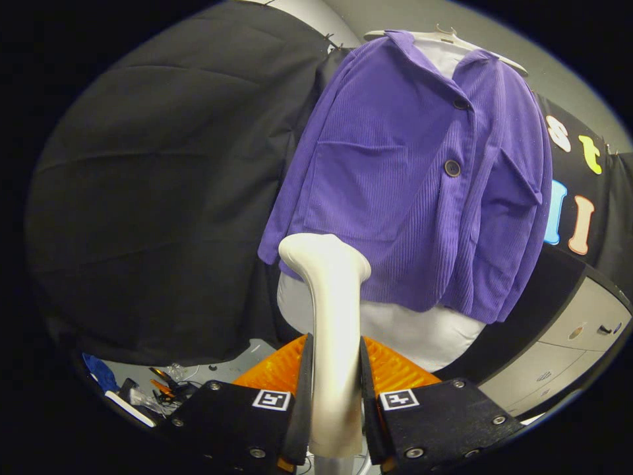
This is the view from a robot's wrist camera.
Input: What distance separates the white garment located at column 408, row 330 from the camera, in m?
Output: Roughly 0.235 m.
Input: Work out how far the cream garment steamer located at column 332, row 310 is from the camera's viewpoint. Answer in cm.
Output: Roughly 12.8 cm.
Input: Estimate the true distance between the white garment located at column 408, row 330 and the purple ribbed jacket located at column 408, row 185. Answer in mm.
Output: Roughly 211 mm.
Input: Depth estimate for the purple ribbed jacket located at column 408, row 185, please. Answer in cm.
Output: Roughly 24.1 cm.
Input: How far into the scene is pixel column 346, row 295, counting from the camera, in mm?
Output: Roughly 135 mm.
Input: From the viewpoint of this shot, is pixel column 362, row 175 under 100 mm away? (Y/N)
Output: N.
